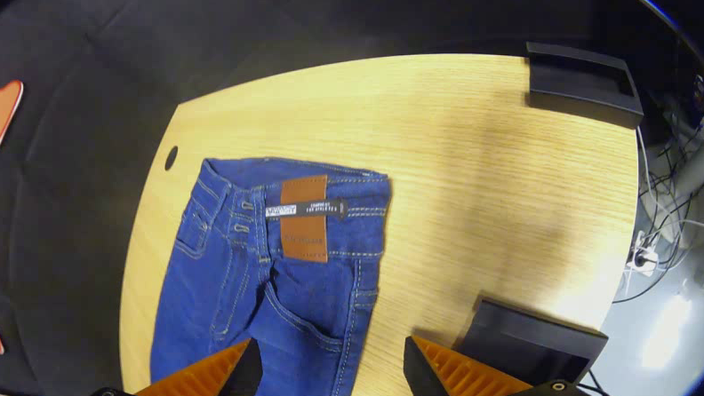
- Q: distance between the jeans located at (278,297) and the black block located at (527,337)? Round it.
- 16 centimetres
- checking depth order, the black block located at (527,337) or the point at (452,94) nearer the camera?
- the black block located at (527,337)
- Camera distance of the jeans located at (278,297)? Round it.
- 19 centimetres
- Of the point at (397,88) and the point at (469,159), which one is farther from the camera?
- the point at (397,88)
- The point at (340,280) is how far from the camera? Round it.
- 15 centimetres
- Please report the distance between the lens and the point at (468,226). Round it.
- 15 centimetres
